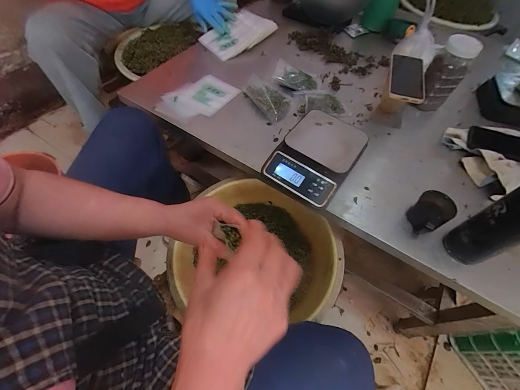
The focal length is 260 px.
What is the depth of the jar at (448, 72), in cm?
64.2
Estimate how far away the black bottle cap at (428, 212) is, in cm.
47.8
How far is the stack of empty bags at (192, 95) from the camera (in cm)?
64.6
